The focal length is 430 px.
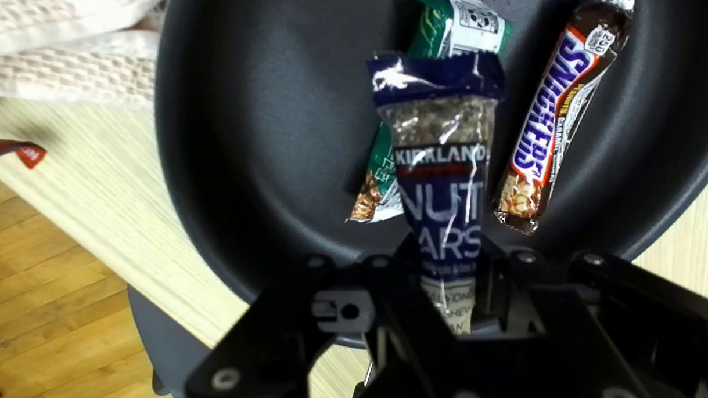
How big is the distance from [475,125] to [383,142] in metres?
0.117

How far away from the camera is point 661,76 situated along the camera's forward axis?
0.240m

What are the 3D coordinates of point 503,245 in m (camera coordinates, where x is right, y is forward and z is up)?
(0.105, 0.297, -0.032)

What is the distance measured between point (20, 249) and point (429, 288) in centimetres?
130.0

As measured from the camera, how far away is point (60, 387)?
1381 mm

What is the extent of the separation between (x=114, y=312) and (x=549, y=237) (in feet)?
4.288

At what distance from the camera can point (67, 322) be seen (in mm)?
1238

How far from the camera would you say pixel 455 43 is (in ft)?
0.620

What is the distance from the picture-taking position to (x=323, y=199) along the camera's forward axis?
253 mm

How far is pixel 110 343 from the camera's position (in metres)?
1.319

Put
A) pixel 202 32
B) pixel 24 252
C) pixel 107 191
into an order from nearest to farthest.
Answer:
pixel 202 32 < pixel 107 191 < pixel 24 252

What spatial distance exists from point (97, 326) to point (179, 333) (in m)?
0.826

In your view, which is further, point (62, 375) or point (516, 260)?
point (62, 375)

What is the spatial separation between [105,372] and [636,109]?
160.8 cm

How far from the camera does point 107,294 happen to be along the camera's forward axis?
1213 millimetres

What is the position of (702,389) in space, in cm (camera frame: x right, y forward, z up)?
(7.4, 8.9, -4.1)

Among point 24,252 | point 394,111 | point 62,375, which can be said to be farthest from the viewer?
point 62,375

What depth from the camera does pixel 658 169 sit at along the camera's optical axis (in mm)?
251

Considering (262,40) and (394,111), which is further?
(262,40)

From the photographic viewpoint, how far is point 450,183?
121 millimetres

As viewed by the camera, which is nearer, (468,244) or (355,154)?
(468,244)

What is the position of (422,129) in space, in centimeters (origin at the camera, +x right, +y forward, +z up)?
(1.9, 12.0, 2.0)

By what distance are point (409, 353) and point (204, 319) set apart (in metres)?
0.254
